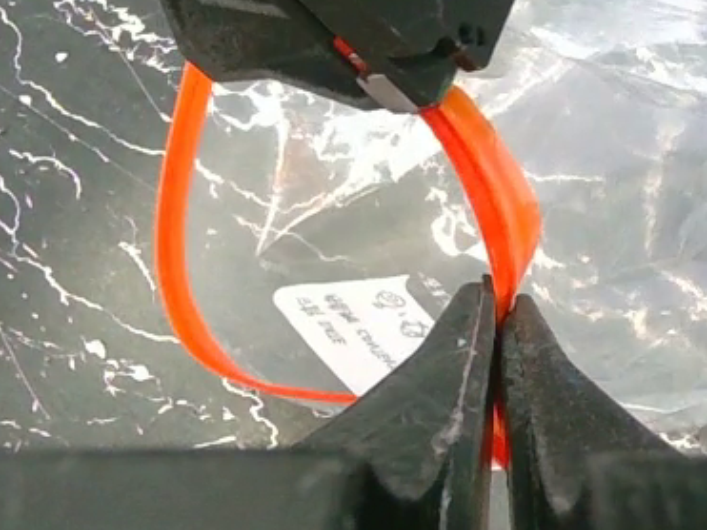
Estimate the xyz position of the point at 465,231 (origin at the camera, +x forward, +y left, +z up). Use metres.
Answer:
(0.394, -0.055, 0.016)

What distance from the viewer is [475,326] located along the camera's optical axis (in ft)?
0.407

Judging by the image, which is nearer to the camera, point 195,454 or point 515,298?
point 195,454

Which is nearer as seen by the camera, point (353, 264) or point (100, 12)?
point (353, 264)

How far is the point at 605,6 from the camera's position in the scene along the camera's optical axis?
1.379 feet

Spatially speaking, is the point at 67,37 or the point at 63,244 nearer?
the point at 63,244

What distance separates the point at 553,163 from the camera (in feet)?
1.314

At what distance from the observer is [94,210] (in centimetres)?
40.3

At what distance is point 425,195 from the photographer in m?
0.400

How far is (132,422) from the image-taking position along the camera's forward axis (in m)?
0.375

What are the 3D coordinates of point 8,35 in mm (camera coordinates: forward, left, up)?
(431, 165, 113)

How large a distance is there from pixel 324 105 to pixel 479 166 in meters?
0.285

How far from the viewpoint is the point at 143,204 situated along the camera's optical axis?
1.323 ft

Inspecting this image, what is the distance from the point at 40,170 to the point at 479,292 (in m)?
0.317

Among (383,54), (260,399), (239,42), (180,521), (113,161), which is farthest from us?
(113,161)

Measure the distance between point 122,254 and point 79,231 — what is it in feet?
0.075

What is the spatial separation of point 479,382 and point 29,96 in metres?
0.365

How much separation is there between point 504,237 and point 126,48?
335 millimetres

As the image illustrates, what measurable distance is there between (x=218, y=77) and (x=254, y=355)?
0.207 meters

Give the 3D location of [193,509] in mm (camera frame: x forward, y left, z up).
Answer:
(35, 6, -10)

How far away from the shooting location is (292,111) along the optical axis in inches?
16.33

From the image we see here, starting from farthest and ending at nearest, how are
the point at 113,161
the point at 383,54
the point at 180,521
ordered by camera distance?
the point at 113,161, the point at 383,54, the point at 180,521

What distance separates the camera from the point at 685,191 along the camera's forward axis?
15.26 inches
